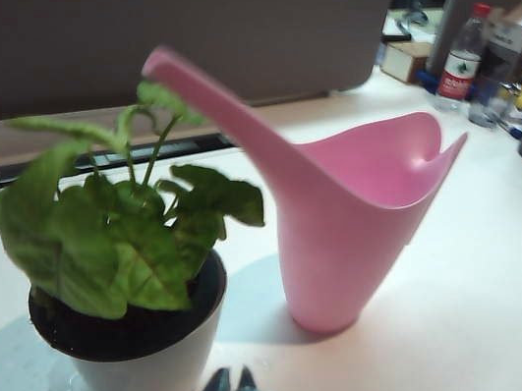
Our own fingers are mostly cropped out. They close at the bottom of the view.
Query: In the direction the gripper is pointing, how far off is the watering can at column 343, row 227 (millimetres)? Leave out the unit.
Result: 214
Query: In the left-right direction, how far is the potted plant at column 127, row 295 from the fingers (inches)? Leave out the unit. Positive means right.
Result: -2.8
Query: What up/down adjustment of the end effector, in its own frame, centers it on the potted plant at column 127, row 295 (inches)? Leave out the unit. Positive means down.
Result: 2.9
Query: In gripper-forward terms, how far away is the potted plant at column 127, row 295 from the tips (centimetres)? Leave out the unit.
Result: 11.6
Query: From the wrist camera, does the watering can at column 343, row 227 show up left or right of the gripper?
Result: right
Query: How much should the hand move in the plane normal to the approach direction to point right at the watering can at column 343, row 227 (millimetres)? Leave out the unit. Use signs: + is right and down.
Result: [55, 92]
